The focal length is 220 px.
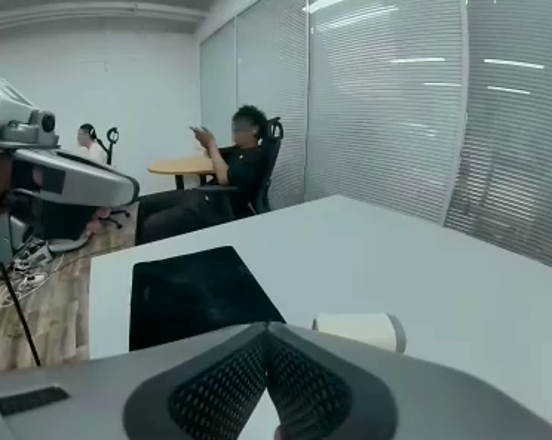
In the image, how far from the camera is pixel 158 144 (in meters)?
3.025

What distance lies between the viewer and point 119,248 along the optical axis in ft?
6.147

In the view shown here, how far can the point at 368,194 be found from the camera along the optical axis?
55.82 inches

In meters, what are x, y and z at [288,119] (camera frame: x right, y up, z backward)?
(0.109, 0.849, -1.811)

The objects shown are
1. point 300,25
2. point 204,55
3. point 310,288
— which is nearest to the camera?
point 310,288

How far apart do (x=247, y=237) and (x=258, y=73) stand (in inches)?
78.09

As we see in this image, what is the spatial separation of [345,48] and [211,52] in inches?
87.47

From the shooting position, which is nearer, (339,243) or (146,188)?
(339,243)

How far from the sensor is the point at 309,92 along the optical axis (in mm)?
1577

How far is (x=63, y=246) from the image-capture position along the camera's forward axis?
65.57 inches

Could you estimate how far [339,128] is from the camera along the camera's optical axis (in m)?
1.465

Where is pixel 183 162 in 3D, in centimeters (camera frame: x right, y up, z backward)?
(-90.3, 56.7, -207.4)

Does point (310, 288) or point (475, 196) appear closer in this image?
point (310, 288)

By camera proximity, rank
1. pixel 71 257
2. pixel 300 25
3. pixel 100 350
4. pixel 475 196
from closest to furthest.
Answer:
pixel 100 350, pixel 475 196, pixel 300 25, pixel 71 257

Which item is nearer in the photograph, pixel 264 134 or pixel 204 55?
pixel 264 134

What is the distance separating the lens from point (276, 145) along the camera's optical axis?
4.601 ft

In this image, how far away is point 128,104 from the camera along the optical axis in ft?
8.575

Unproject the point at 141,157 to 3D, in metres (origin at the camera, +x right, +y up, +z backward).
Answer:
(-1.955, 0.913, -2.942)

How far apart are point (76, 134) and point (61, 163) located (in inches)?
137.72

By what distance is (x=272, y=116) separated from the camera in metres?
1.961

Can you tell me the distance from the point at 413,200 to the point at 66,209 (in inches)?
56.24

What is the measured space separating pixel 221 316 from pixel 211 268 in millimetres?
142
